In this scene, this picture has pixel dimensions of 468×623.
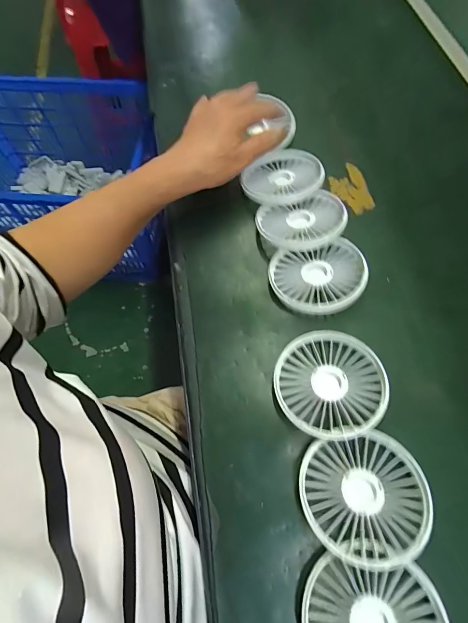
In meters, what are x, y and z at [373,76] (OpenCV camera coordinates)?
(0.219, -0.371, 0.547)

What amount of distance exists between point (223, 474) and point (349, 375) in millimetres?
131

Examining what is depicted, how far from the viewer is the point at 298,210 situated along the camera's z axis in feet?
1.200

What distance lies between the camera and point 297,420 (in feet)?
0.893

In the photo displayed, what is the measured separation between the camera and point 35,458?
18.0 centimetres

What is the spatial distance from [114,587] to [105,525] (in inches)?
1.11

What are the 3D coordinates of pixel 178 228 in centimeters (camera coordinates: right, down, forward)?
(-6.3, -9.5, 39.6)

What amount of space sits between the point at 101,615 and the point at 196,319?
21.2 centimetres

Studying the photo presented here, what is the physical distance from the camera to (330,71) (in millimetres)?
570

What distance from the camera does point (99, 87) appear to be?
3.329ft

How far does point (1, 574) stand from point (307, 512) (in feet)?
0.608

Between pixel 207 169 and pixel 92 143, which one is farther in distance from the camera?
pixel 92 143

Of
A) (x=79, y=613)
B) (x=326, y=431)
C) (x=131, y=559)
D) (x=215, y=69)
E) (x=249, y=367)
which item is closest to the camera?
(x=79, y=613)

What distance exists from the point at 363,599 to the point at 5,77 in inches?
54.10

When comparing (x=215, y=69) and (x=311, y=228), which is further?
(x=215, y=69)

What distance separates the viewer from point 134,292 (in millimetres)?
1169

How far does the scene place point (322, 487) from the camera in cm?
25.6

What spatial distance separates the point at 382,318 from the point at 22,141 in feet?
4.424

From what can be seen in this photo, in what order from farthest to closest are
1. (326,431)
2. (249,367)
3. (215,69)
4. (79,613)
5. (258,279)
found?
1. (215,69)
2. (258,279)
3. (249,367)
4. (326,431)
5. (79,613)

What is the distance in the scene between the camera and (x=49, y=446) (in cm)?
18.8

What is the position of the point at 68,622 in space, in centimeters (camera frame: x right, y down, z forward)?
(-7.3, 13.7, 15.3)

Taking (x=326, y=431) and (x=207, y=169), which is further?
(x=207, y=169)

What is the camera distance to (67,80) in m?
1.000
